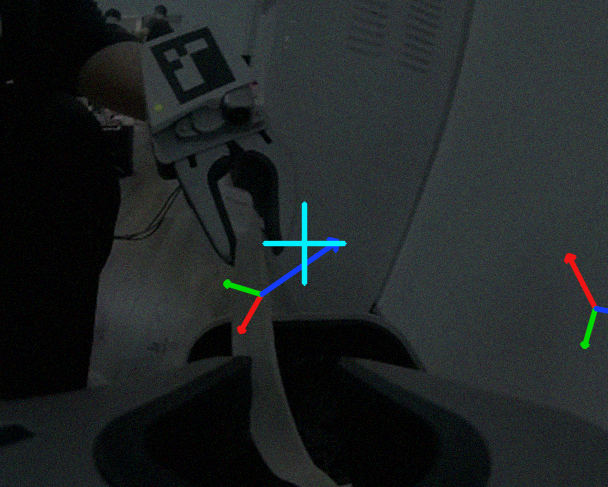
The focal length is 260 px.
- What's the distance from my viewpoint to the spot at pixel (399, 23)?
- 0.285 m
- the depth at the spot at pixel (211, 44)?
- 0.167 m
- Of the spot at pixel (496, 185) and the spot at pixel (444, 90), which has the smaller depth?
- the spot at pixel (496, 185)
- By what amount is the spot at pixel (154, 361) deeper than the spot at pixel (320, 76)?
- 0.141 m
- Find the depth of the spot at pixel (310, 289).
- 0.512 m
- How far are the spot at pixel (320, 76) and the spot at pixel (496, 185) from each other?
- 0.275 m
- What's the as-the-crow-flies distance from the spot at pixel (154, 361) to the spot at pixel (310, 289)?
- 0.346 m
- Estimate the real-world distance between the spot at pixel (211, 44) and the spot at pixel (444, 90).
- 0.354 m
